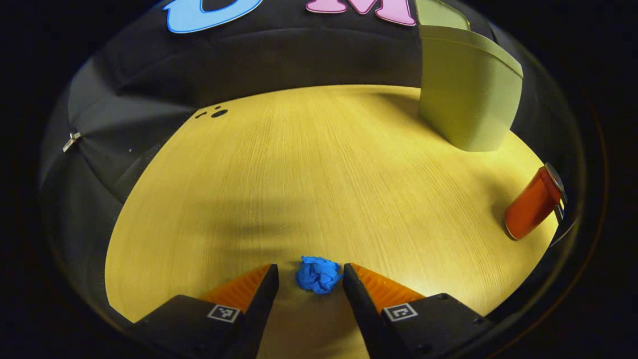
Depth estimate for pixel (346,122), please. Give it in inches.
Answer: 13.6 inches
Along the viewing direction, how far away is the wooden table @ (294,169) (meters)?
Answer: 0.250 meters
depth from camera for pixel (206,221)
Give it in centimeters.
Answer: 19.0 centimeters
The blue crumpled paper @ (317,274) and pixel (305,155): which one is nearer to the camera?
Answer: the blue crumpled paper @ (317,274)
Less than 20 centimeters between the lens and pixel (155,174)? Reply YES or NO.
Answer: NO
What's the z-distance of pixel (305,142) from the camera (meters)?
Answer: 0.297 meters
